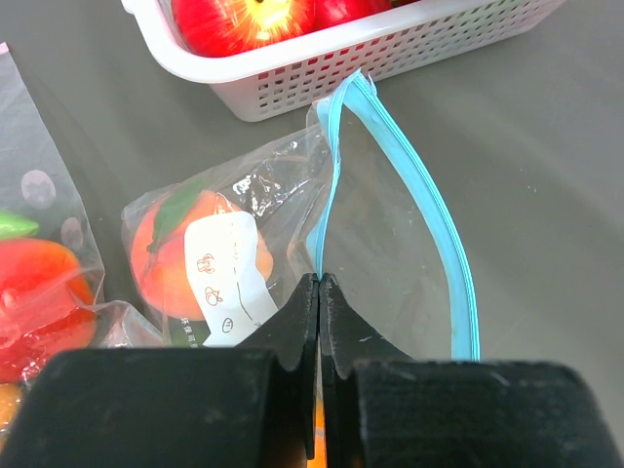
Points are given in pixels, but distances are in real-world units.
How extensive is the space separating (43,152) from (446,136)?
0.30 m

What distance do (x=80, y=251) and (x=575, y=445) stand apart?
10.37 inches

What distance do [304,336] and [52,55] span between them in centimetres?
35.4

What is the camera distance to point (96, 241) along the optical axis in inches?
10.48

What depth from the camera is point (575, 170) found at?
11.79 inches

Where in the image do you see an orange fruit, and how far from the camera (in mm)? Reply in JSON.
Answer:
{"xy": [171, 258], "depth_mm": 195}

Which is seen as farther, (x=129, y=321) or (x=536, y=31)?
(x=536, y=31)

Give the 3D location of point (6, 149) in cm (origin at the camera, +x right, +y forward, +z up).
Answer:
(-21.4, 25.9, 5.8)

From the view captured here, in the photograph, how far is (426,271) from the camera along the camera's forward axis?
27.2cm

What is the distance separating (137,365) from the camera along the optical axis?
1.32 inches

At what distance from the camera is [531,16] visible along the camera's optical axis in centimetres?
29.1

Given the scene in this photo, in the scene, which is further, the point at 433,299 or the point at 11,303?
the point at 433,299

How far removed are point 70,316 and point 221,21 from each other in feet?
0.56

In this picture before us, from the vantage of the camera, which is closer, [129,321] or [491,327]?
[129,321]

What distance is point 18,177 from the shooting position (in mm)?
252

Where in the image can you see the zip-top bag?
(278, 181)

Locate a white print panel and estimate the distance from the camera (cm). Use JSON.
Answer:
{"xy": [226, 283], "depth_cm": 17.7}

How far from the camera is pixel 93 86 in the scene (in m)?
0.30

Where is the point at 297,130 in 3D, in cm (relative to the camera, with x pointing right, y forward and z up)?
(-1.5, 29.7, 8.2)

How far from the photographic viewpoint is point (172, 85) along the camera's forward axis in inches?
12.06
